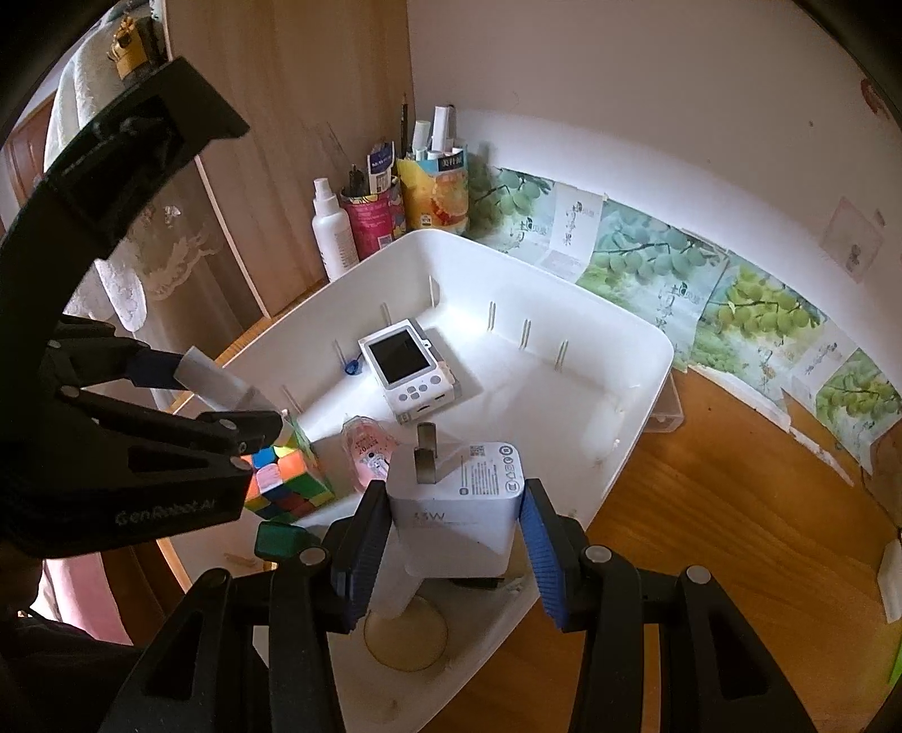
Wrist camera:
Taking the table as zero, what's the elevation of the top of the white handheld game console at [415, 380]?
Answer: 24 millimetres
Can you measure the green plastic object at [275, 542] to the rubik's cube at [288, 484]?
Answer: 39 millimetres
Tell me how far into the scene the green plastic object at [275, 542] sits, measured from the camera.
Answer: 183 millimetres
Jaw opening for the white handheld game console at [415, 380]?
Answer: 53 millimetres
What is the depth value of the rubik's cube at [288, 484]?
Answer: 194 millimetres
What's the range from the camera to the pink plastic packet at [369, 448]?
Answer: 244 millimetres
